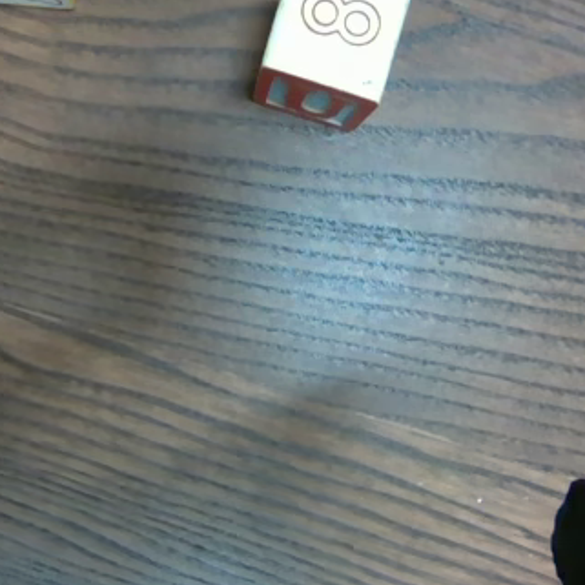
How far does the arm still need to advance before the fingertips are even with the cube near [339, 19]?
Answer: ~83 mm
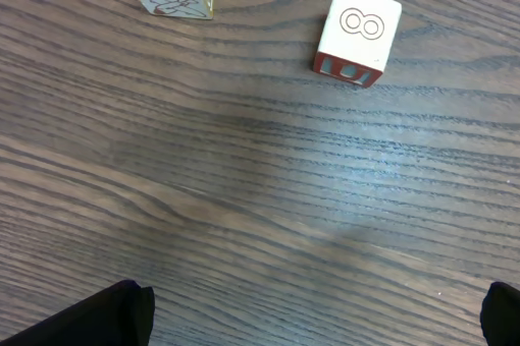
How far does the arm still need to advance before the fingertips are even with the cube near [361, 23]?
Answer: ~84 mm
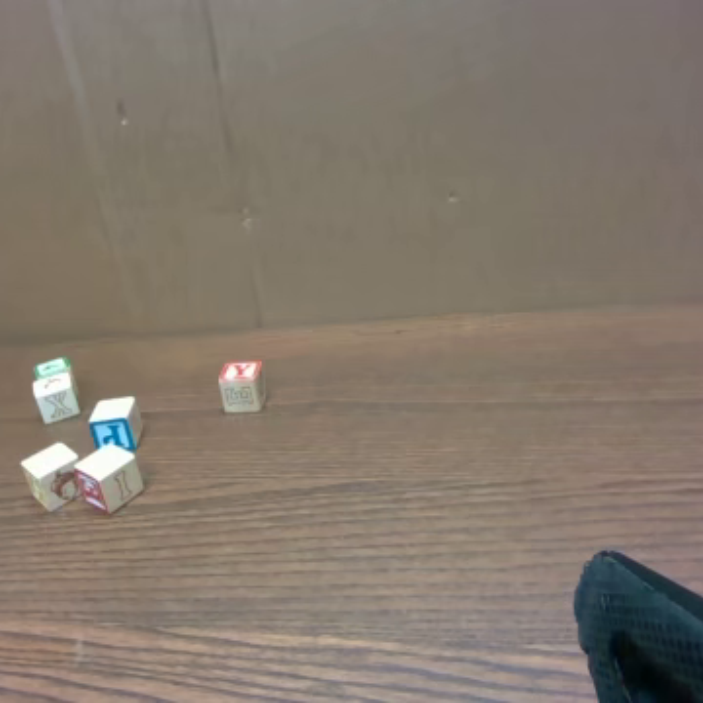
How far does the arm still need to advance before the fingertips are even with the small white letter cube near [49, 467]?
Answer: ~281 mm
